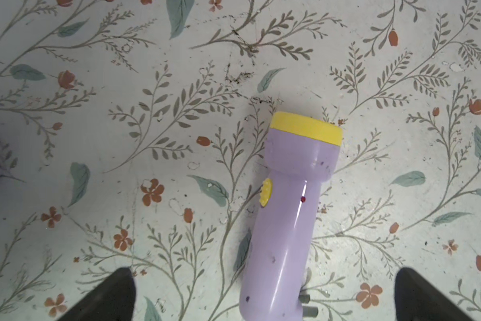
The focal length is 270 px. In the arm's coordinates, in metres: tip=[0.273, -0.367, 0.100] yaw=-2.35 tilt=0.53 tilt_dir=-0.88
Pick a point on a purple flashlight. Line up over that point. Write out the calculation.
Purple flashlight: pixel (287, 220)
Going straight down, the gripper lands at: (264, 227)
Offset right in the picture ≈ 0.013 m
Offset up in the picture ≈ 0.005 m
Picture right, in the arm's axes = (cos(yaw), sin(yaw)) = (cos(-2.35), sin(-2.35)) = (-0.703, -0.711)
Picture up, in the arm's axes = (-sin(yaw), cos(yaw)) = (0.711, -0.703)
Move = offset right * picture right + offset up * picture up = 0.013 * (-0.703, -0.711) + 0.005 * (0.711, -0.703) = (-0.006, -0.013) m
New position = tip + move = (0.273, -0.367) + (-0.006, -0.013) = (0.267, -0.380) m
Length of the move = sqrt((-0.006)^2 + (-0.013)^2) = 0.014 m
Lined up before moving (within 0.02 m)? 0.014 < 0.02, so yes
